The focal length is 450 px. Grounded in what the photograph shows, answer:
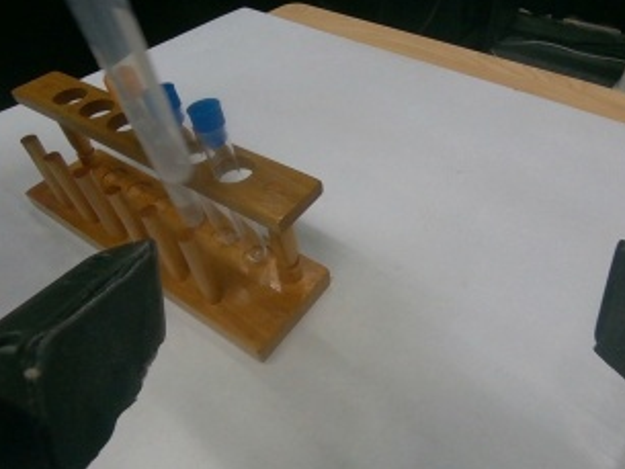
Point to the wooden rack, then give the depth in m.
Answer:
(257, 302), 0.263 m

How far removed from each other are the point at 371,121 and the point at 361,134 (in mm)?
22

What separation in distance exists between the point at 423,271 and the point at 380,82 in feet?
0.817

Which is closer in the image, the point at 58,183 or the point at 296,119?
the point at 58,183

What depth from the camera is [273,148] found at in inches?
15.39

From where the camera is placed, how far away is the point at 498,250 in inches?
11.57

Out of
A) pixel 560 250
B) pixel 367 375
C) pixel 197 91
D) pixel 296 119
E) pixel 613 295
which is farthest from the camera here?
pixel 197 91

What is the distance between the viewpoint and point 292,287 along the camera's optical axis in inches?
10.56

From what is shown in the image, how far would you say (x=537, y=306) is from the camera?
0.859 ft

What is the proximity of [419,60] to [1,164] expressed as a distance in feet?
1.387

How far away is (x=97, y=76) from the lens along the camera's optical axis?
514 mm

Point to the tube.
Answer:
(142, 99)

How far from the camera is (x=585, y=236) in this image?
0.971 ft

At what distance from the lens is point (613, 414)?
0.706 ft

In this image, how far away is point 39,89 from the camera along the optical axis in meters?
0.314

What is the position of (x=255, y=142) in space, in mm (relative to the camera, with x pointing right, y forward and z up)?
(-50, 399, 82)

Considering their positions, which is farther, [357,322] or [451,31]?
[451,31]

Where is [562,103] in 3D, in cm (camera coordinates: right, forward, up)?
(25.8, 44.4, 13.5)

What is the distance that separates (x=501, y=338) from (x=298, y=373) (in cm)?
11.7
